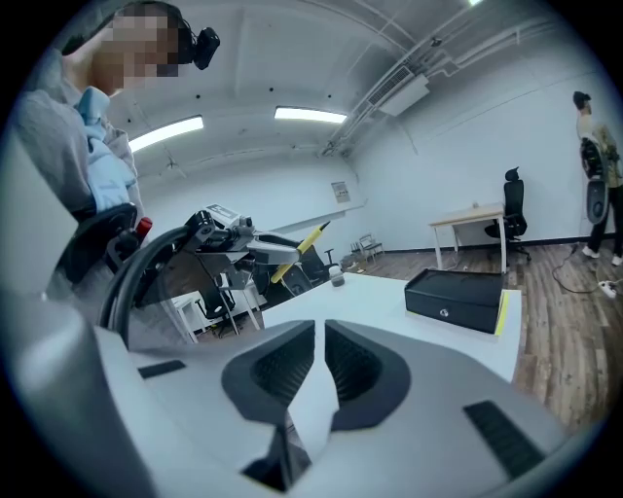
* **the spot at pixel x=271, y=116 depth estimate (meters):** 1.883
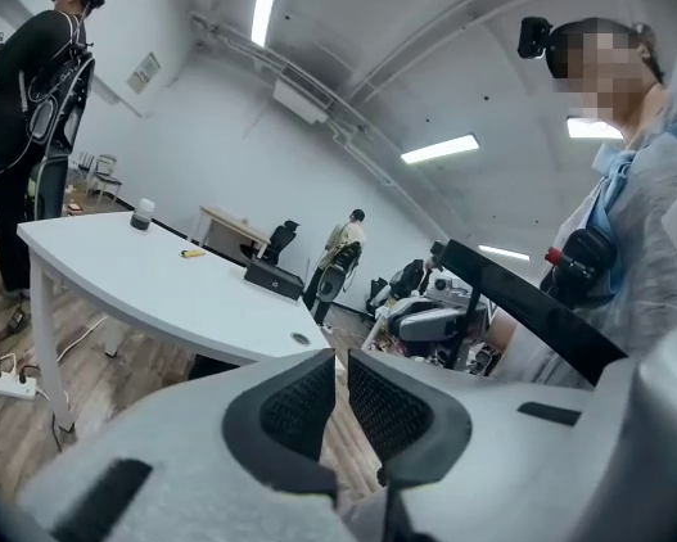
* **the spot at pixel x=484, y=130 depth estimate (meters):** 1.935
